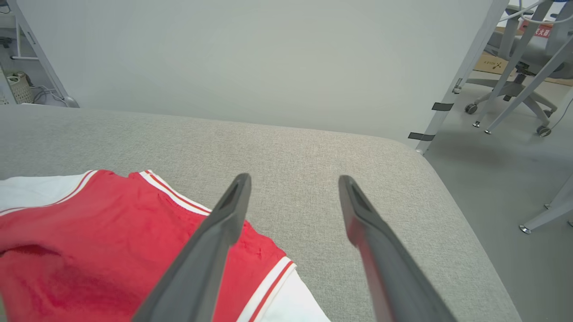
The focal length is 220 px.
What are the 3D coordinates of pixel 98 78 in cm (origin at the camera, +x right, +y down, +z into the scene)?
(-59.1, -25.9, 66.9)

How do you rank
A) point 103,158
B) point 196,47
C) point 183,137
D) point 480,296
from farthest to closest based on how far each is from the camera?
1. point 196,47
2. point 183,137
3. point 103,158
4. point 480,296

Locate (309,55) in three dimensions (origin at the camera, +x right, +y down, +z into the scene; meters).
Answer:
(0.056, -0.248, 0.514)

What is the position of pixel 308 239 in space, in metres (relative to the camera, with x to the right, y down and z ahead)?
(0.026, 0.092, 0.257)

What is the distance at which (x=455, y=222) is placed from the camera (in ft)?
1.016

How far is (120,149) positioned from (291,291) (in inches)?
13.42

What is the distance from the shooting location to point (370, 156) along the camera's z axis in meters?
0.399

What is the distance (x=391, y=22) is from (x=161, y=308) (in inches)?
22.08

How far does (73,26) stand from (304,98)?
672 mm

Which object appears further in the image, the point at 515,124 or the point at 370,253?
the point at 515,124

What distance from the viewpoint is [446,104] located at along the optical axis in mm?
536

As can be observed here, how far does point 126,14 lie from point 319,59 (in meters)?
0.493

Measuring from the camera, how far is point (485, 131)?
126.2 cm

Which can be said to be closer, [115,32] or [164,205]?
[164,205]

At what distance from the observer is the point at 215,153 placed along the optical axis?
36.3 cm

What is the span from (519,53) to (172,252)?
1.639 m

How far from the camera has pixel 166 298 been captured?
0.053 m

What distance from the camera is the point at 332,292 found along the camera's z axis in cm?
21.8

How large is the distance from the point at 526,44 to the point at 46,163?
1757 mm

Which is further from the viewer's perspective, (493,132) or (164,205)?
(493,132)

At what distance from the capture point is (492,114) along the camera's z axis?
140.2 centimetres

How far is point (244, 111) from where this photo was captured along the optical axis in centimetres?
64.9

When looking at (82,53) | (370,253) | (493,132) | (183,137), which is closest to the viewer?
(370,253)
